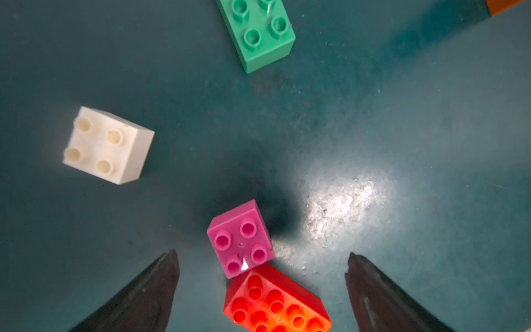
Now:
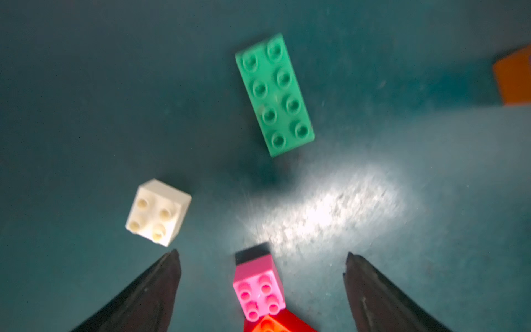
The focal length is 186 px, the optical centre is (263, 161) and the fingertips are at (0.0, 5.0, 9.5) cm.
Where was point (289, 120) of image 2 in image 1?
[264, 17]
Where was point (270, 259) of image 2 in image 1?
[254, 202]
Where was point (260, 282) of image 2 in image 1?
[241, 223]
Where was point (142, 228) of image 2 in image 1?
[84, 158]
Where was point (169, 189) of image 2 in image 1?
[124, 120]
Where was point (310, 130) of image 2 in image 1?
[289, 27]
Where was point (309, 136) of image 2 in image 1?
[287, 34]
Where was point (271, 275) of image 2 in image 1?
[254, 214]
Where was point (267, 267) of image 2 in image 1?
[250, 207]
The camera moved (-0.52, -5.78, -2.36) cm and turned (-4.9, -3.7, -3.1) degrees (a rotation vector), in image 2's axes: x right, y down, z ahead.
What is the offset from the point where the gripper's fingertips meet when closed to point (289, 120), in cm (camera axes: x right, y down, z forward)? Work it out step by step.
Match in image 1: (264, 17)
Lens distortion: small
Without the rotation = (264, 17) rotated by (4.9, 3.7, 3.1) degrees = (285, -10)
Parallax in y = -10 - 120 = -130 px
Pixels from centre = -10 - 161 = -171 px
Depth = (focal length × move down - pixels from centre × move ahead) / parallax = (186 × (-5.78) - (-171) × (-2.36)) / (-130) = (-1075.08 - 403.56) / (-130) = -1478.64 / (-130) = 11.4 cm
Right of the camera = (x - centre x) × depth / focal length = (289 - 263) × 11.4 / 186 = 1.6 cm
Down from the camera = (y - centre y) × depth / focal length = (120 - 161) × 11.4 / 186 = -2.5 cm
From the fingertips = (right, down, depth) - fingertips = (1.6, -2.5, 11.4) - (0.0, 5.0, 9.5) = (1.6, -7.5, 1.9) cm
If I closed now, would that point be between the fingertips? no
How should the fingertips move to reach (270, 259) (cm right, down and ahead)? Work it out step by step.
Match in image 1: (254, 202)
Lens distortion: small
Without the rotation = (254, 202) rotated by (4.9, 3.7, 3.1) degrees = (264, 185)
Parallax in y = 185 - 259 = -74 px
Pixels from centre = 185 - 161 = 24 px
Depth = (focal length × move down - pixels from centre × move ahead) / parallax = (186 × (-5.78) - 24 × (-2.36)) / (-74) = (-1075.08 - (-56.64)) / (-74) = -1018.44 / (-74) = 13.8 cm
Right of the camera ≈ 0.5 cm
Down from the camera ≈ 6.8 cm
From the fingertips = (right, down, depth) - fingertips = (0.5, 6.8, 13.8) - (0.0, 5.0, 9.5) = (0.5, 1.8, 4.3) cm
If I closed now, would that point be between the fingertips? no
